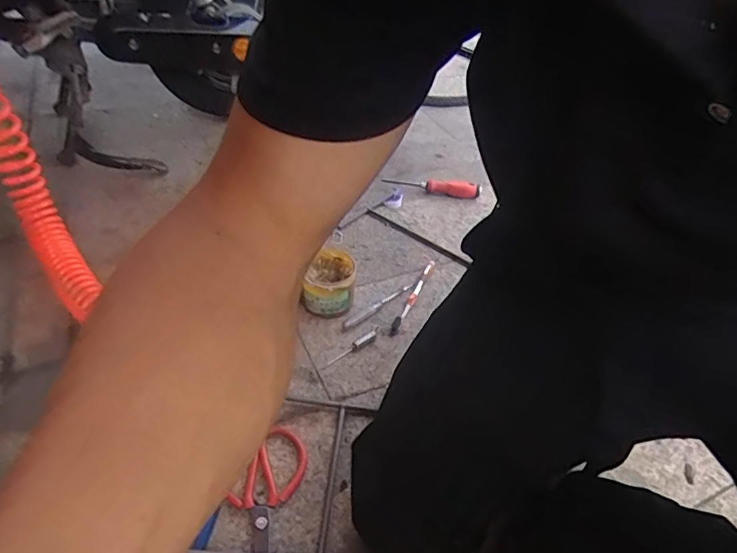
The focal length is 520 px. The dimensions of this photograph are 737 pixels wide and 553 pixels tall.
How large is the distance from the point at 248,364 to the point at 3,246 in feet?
2.610

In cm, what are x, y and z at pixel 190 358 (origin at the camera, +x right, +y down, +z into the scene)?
(-6.8, 3.1, 19.8)

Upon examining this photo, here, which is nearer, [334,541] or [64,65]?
[334,541]

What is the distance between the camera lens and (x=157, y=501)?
168 millimetres

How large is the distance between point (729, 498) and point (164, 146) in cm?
116.1

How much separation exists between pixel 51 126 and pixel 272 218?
1201 mm

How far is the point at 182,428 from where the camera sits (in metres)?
0.185

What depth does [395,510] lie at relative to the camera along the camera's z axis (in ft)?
1.657

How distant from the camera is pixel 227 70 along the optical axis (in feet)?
3.709

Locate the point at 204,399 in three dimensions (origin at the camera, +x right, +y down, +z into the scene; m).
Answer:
(-0.062, 0.046, 0.196)

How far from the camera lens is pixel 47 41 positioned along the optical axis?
3.037ft

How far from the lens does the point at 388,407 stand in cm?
54.1

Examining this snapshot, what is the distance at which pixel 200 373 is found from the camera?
197 mm

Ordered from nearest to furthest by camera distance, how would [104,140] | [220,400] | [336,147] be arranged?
[220,400], [336,147], [104,140]

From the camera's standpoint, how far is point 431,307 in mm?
847

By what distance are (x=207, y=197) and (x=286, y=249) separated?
47mm

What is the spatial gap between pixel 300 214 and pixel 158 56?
1.022 meters

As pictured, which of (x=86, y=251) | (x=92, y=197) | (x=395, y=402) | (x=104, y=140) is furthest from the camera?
(x=104, y=140)

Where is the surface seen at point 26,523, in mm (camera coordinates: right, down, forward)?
(-95, 69, 145)

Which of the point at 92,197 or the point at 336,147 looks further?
the point at 92,197

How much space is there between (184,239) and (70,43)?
39.15 inches

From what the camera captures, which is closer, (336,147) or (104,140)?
(336,147)

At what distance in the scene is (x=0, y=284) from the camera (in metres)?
0.775
